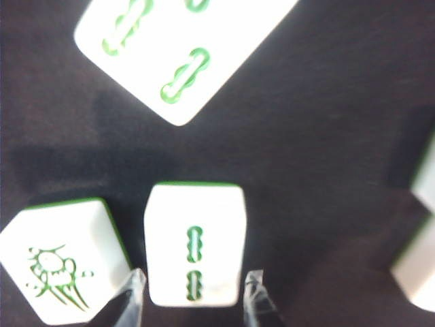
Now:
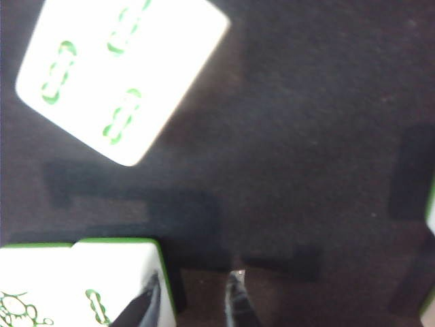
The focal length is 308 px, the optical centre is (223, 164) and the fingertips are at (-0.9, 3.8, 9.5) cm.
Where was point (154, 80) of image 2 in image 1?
[224, 42]
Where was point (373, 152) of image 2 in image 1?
[383, 128]
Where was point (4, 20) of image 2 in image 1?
out of view
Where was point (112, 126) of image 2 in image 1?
[172, 84]
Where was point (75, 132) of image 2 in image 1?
[130, 88]
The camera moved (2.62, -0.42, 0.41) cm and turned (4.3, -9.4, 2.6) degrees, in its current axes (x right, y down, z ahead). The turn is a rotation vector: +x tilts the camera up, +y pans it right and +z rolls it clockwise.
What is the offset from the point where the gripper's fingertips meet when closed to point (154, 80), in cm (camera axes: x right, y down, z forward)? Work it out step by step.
Match in image 1: (224, 42)
Lens distortion: small
Corrected for the turn = (224, 42) rotated by (-4.3, 9.4, -2.6) degrees = (269, 66)
Shift in x = 269 - 154 = 115 px
Pixels from centre = 269 - 223 = 46 px
Depth = (focal length * move right - pixels from centre * move ahead) / shift = (308 * 2.62 - 46 * 0.41) / 115 = (806.96 - 18.86) / 115 = 788.1 / 115 = 6.9 cm
Right of the camera = (x - centre x) * depth / focal length = (154 - 223) * 6.9 / 308 = -1.5 cm
Down from the camera = (y - centre y) * depth / focal length = (80 - 164) * 6.9 / 308 = -1.9 cm
From the fingertips = (right, down, depth) - fingertips = (-1.5, -1.9, 6.9) - (-0.9, 3.8, 9.5) = (-0.6, -5.7, -2.6) cm
Is that point where the fingertips would close? no
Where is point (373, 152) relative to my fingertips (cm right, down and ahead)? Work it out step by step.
Match in image 1: (383, 128)
Lens distortion: small
Corrected for the turn = (383, 128) rotated by (-4.3, 9.4, -2.6) degrees = (451, 140)
Shift in x = 451 - 373 = 78 px
Pixels from centre = 451 - 223 = 228 px
Depth = (focal length * move right - pixels from centre * move ahead) / shift = (308 * 2.62 - 228 * 0.41) / 78 = (806.96 - 93.48) / 78 = 713.48 / 78 = 9.1 cm
Right of the camera = (x - centre x) * depth / focal length = (373 - 223) * 9.1 / 308 = 4.4 cm
Down from the camera = (y - centre y) * depth / focal length = (152 - 164) * 9.1 / 308 = -0.4 cm
From the fingertips = (right, down, depth) - fingertips = (4.4, -0.4, 9.1) - (-0.9, 3.8, 9.5) = (5.3, -4.2, -0.4) cm
Is that point where the fingertips would close? no
